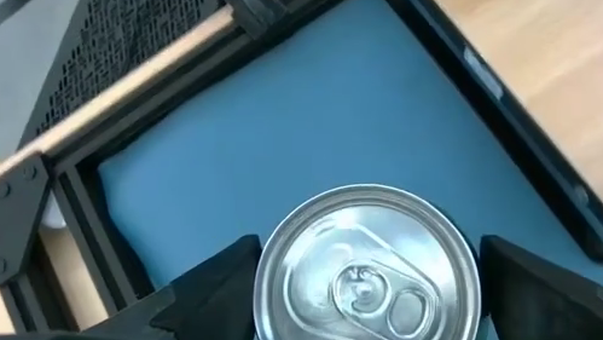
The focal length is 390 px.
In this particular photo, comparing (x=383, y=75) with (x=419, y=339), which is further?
(x=383, y=75)

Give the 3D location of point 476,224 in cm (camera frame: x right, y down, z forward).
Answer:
(7.7, 2.4, 16.4)

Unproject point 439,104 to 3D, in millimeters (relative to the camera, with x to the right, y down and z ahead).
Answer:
(61, -29, 169)

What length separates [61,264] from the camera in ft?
0.62

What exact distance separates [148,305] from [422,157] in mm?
132

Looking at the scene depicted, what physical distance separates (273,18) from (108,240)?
0.406 feet

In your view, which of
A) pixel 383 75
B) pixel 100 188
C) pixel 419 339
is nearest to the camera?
pixel 419 339

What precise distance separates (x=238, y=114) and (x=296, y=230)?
0.336 ft

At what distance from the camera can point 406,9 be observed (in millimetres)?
173

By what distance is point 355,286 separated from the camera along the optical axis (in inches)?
3.53

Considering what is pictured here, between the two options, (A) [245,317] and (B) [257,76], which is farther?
(B) [257,76]

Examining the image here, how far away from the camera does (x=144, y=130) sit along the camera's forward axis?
194 millimetres

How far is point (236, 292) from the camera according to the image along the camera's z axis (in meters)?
0.08

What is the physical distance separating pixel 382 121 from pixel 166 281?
126 millimetres

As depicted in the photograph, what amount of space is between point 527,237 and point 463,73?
7.7cm

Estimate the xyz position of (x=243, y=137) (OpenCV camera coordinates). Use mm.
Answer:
(-26, -15, 185)

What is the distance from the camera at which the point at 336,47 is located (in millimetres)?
178

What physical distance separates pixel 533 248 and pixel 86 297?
201 millimetres

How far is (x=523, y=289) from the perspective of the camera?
77mm

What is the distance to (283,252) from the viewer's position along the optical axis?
94 millimetres

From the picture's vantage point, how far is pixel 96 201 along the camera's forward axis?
189mm

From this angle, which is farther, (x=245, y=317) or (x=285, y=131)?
(x=285, y=131)

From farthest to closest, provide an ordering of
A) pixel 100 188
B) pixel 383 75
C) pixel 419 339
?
pixel 100 188
pixel 383 75
pixel 419 339
